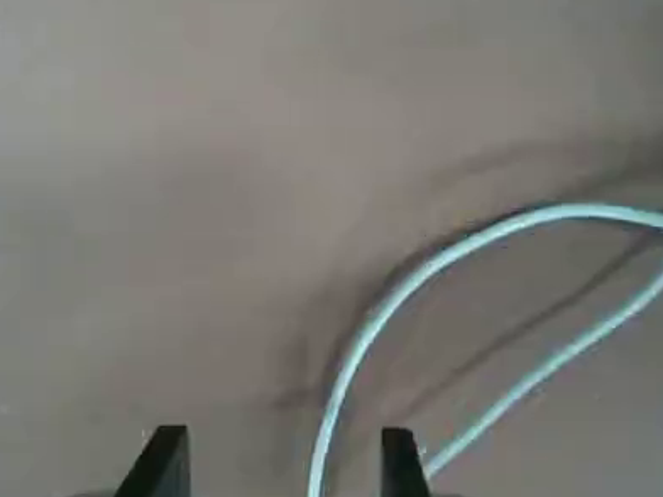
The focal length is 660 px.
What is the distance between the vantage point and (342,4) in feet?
0.537

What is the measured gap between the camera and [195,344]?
0.189m

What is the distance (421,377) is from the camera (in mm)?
195

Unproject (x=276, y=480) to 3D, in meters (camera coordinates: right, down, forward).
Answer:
(-0.017, 0.072, 0.204)

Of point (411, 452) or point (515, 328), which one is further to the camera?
point (515, 328)

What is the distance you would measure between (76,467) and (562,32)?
0.187 metres

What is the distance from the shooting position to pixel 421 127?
174 millimetres

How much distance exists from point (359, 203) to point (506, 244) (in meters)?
0.043

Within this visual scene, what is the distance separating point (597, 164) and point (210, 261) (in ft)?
0.358

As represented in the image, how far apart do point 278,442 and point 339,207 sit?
7.6cm

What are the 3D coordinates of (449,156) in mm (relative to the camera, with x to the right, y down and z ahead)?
(31, -25, 176)

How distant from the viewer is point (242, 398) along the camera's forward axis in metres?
0.195

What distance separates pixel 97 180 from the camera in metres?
0.174

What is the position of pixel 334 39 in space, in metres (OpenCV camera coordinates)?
(0.001, -0.053, 0.166)

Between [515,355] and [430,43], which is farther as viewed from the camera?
[515,355]

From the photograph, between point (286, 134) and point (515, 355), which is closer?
point (286, 134)

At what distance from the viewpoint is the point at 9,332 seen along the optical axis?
0.185 meters

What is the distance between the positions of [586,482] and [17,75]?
0.205 m

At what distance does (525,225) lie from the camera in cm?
17.7

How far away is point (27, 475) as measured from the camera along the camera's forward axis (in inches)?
7.86

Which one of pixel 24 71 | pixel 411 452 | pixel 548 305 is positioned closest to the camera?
pixel 411 452

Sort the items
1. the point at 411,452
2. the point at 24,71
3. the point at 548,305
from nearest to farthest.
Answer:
the point at 411,452, the point at 24,71, the point at 548,305

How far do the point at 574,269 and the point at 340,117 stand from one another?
7.9 cm
